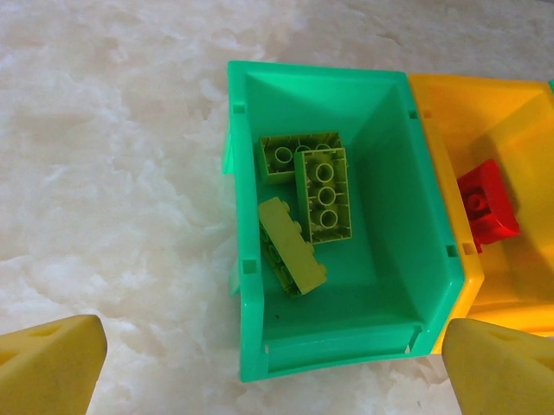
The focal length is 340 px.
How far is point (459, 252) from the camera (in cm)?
18.8
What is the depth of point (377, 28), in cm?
35.5
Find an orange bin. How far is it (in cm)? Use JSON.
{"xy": [478, 120], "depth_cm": 27.7}
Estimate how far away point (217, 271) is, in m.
0.24
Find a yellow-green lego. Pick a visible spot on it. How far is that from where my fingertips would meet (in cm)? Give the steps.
Where the fingertips would meet: pixel (274, 334), depth ~ 9.4 cm
Yellow-green lego: pixel (289, 254), depth ~ 21.5 cm
Forward = object depth - fingertip depth = 21.5 - 9.4 = 12.1 cm
Right of the fingertips ~ 1.1 cm
Down from the fingertips ~ -0.6 cm
Distance = sqrt(forward**2 + right**2 + down**2) = sqrt(12.1**2 + 1.1**2 + (-0.6)**2) = 12.2 cm
